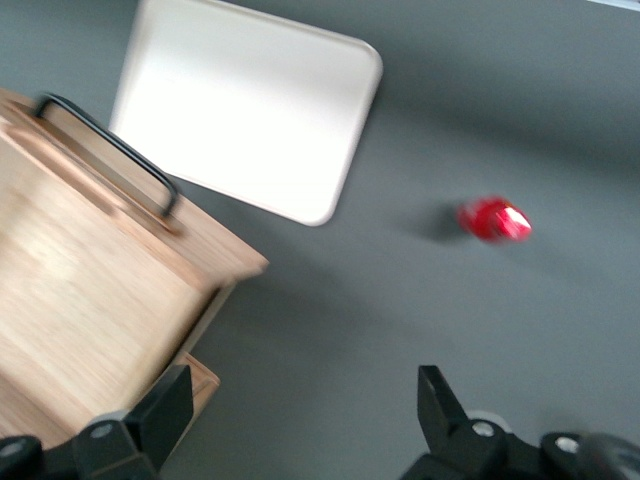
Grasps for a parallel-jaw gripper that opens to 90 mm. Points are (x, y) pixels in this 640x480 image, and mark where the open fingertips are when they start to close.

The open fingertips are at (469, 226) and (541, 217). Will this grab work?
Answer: Yes

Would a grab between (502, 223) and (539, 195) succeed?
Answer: No

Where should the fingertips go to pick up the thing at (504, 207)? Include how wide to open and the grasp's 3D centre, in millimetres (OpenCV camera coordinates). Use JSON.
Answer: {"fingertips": [[473, 238], [537, 211]], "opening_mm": 70, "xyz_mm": [193, -17, 411]}

